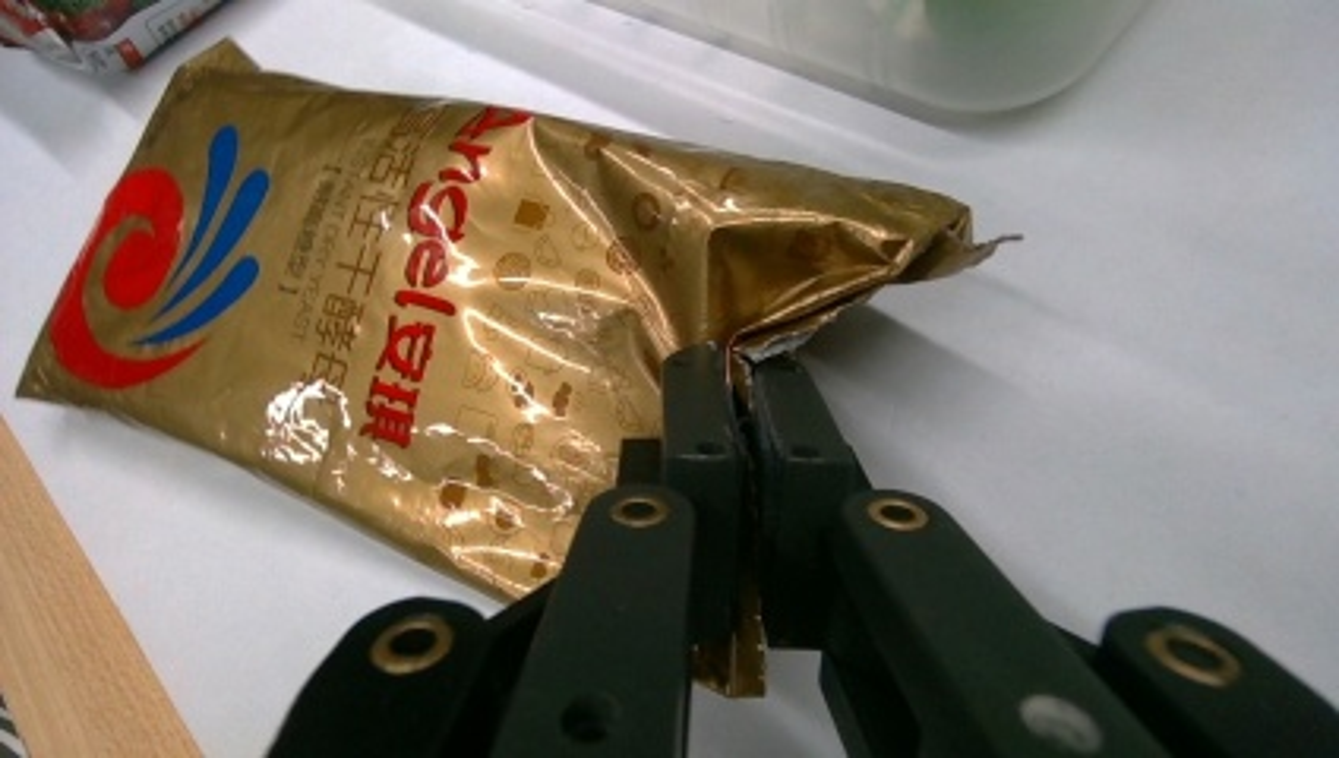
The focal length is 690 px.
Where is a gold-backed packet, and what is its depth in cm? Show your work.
Pixel: (393, 285)
Edges: (451, 572), (547, 117)
Span in pixels = √((547 - 451)² + (572 - 117)²) = 465 px
Actual span ≈ 6.7 cm
Depth = focal length × actual span / span in pixels = 690 × 6.7 / 465 = 9.9 cm
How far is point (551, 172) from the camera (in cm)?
10.0
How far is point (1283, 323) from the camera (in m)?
0.11
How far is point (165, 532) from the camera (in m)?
0.14
